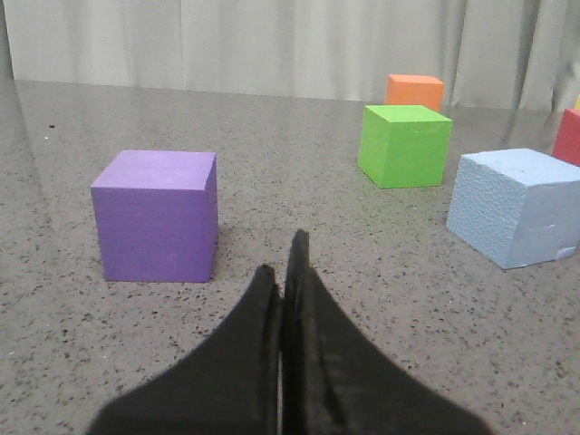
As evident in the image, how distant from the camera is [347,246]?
0.307m

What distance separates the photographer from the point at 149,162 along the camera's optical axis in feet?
0.884

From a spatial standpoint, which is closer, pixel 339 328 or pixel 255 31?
pixel 339 328

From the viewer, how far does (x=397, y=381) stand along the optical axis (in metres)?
0.069

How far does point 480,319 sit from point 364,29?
56.2 cm

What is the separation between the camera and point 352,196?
38.6cm

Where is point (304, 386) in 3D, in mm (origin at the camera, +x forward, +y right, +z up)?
(77, 2, -33)

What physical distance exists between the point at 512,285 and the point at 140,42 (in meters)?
0.662

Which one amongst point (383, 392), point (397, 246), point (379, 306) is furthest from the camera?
point (397, 246)

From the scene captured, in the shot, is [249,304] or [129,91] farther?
[129,91]

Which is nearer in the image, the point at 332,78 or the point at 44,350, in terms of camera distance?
the point at 44,350

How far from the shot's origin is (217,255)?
289 mm

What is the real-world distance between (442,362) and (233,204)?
20.3 cm

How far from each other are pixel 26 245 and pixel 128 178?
0.102 m

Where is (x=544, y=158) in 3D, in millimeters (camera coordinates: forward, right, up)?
(315, 178, 28)

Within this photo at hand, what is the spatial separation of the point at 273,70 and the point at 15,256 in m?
0.534

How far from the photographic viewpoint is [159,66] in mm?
737

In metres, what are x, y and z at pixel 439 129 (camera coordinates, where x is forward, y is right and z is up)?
(0.390, 0.130, 0.060)

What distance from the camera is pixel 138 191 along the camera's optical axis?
23.6 cm

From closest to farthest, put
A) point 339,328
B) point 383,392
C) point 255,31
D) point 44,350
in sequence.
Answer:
point 383,392 → point 339,328 → point 44,350 → point 255,31

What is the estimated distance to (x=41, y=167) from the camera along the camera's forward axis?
0.413 m

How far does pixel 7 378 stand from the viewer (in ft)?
0.633
